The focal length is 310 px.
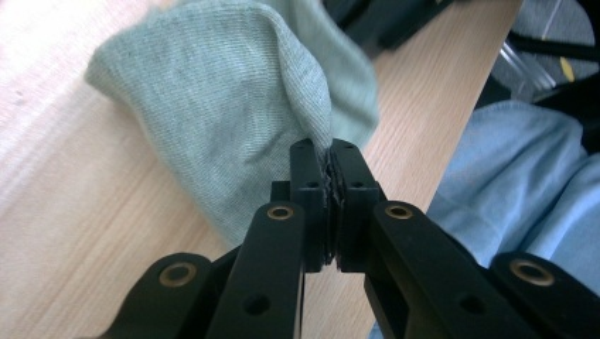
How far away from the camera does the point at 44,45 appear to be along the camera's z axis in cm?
9.7

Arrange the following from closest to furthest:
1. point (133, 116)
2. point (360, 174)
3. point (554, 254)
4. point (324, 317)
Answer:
1. point (360, 174)
2. point (133, 116)
3. point (324, 317)
4. point (554, 254)

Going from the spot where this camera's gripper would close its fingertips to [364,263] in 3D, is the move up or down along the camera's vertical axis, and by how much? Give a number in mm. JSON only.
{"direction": "down", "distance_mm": 23}

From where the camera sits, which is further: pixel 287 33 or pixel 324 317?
pixel 324 317

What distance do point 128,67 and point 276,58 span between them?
43mm

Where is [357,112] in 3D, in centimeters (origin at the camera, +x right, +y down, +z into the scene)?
(2.2, -2.2, 11.8)

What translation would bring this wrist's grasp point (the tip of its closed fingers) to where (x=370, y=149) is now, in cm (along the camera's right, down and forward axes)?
(2.1, -1.1, 2.5)

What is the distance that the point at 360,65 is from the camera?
116 mm

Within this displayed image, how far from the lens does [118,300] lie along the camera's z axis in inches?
4.00

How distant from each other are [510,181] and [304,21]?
213 millimetres

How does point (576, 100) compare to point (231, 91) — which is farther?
point (576, 100)

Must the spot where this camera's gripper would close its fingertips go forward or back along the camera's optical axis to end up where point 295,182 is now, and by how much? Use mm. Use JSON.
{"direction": "back", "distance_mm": 29}

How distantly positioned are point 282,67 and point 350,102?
31 millimetres

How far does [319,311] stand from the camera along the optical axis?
12.5cm

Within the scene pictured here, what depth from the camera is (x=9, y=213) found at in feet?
0.30

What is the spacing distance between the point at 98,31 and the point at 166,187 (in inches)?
2.24

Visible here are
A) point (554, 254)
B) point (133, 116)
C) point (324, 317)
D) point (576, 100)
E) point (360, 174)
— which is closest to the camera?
point (360, 174)

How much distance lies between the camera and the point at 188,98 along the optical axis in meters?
0.10

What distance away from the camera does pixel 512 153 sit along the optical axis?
0.25 m

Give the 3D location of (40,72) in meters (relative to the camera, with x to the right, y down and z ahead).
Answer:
(-0.082, -0.031, 0.096)

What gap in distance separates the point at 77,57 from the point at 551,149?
0.31m

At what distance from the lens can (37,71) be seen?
0.10 m

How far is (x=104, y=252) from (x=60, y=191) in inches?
0.94

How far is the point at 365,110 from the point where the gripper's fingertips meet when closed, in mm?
29

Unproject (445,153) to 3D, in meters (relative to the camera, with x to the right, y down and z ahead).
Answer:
(0.071, -0.008, 0.151)

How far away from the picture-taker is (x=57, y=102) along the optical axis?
0.10m

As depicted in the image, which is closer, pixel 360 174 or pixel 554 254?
pixel 360 174
